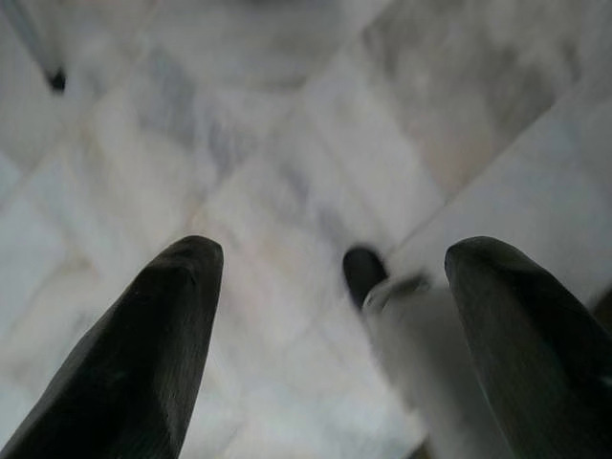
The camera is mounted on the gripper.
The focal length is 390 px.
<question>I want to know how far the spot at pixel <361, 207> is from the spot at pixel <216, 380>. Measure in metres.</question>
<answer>0.375 m</answer>
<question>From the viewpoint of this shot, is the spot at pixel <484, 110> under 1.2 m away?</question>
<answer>Yes</answer>
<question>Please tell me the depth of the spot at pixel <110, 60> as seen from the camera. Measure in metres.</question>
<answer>0.675 m</answer>
